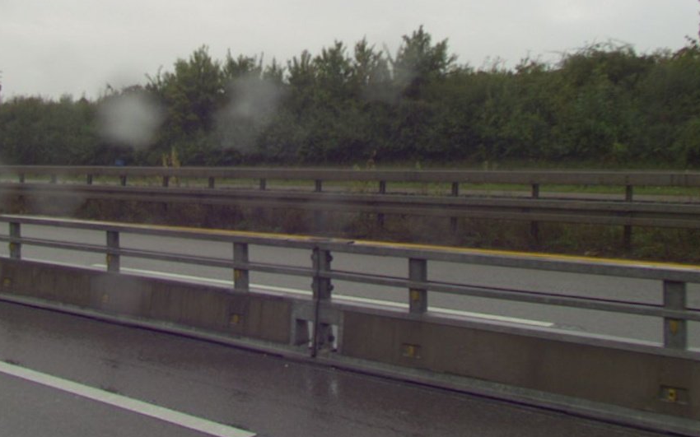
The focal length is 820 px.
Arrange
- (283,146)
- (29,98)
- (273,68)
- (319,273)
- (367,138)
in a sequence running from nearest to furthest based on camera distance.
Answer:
(319,273)
(367,138)
(283,146)
(273,68)
(29,98)

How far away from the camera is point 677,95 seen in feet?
119

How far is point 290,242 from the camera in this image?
13.2 metres

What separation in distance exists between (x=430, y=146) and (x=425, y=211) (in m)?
27.3

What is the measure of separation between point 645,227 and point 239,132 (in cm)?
3714

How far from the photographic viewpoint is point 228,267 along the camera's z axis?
10318 millimetres

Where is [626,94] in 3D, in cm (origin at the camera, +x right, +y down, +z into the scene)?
(1188, -540, 3825)

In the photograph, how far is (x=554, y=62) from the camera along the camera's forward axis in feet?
138

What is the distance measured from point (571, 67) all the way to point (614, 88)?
2.27 metres

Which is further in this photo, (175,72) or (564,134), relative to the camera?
(175,72)

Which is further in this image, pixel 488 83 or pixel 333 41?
pixel 333 41

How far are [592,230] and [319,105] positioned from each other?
3450 cm

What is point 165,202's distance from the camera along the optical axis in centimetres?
1674

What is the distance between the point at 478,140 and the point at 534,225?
2743 cm

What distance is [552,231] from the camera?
1312 centimetres

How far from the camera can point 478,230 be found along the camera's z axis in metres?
13.5

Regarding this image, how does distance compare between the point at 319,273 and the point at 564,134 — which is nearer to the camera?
the point at 319,273

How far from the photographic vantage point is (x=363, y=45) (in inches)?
1783

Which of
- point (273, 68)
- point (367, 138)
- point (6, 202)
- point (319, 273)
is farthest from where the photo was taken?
point (273, 68)

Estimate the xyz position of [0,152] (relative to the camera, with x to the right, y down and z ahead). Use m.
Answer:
(-26.58, -4.75, 59.33)

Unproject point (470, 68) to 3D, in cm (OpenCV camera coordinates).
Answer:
(615, -764, 4404)

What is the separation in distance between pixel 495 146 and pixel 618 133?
520cm

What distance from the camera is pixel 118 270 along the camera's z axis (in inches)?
392
